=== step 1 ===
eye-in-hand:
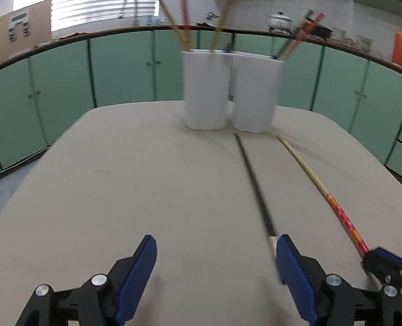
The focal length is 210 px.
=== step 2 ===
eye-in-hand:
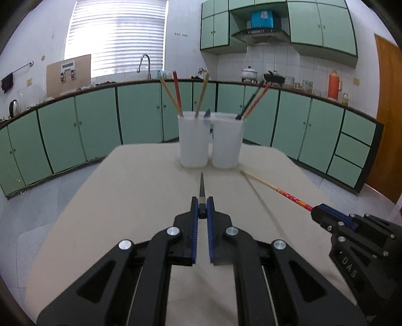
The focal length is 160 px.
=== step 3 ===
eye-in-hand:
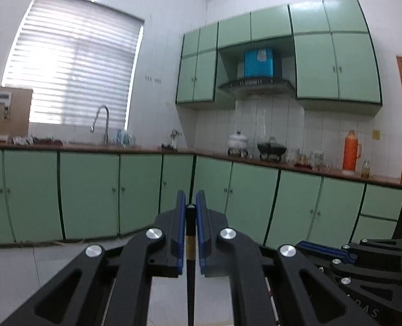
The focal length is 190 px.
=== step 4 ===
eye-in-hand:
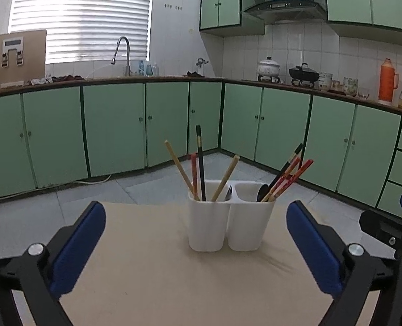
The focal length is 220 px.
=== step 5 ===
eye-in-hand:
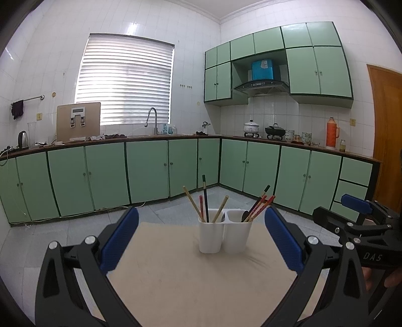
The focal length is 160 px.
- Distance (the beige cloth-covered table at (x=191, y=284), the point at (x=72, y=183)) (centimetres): 148.9
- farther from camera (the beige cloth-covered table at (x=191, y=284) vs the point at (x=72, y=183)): point at (x=72, y=183)
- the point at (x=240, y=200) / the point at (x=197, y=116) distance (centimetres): 158.5
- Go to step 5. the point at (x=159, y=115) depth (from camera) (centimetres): 215.9
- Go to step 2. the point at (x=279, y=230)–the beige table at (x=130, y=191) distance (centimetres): 27.8
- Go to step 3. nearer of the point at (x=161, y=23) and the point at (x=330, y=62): point at (x=330, y=62)
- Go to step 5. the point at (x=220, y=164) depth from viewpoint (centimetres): 237.2
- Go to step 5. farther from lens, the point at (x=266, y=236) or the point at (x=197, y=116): point at (x=197, y=116)
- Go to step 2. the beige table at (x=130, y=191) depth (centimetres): 28.0
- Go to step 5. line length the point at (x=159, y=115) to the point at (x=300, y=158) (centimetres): 195.6
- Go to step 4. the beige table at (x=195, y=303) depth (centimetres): 29.0
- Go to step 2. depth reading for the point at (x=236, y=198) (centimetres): 27.5
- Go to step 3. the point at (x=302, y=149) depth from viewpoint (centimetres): 184.7
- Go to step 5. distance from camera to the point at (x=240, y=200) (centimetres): 192.4
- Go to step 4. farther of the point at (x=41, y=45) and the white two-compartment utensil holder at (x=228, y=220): point at (x=41, y=45)
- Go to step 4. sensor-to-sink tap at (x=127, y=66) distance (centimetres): 185.9
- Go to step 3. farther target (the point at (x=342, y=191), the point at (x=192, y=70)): point at (x=192, y=70)
